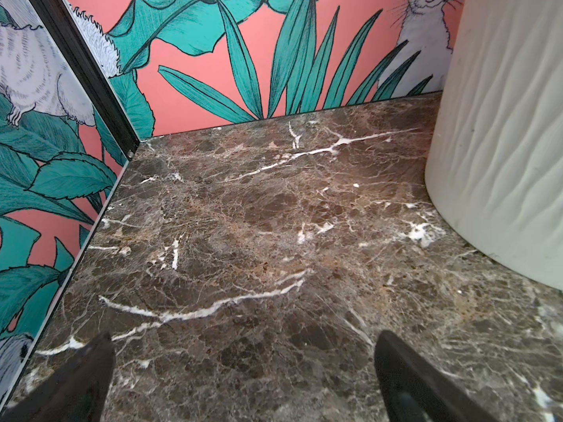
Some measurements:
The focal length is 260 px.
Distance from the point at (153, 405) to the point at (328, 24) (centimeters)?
around 48.4 centimeters
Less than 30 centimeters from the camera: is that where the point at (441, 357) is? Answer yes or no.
yes
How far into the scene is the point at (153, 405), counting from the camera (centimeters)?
around 21.5 centimeters
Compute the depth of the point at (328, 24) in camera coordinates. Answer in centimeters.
around 39.8 centimeters
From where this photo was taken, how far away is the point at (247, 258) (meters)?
around 0.293 meters
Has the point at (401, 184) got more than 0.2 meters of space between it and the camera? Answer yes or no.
yes
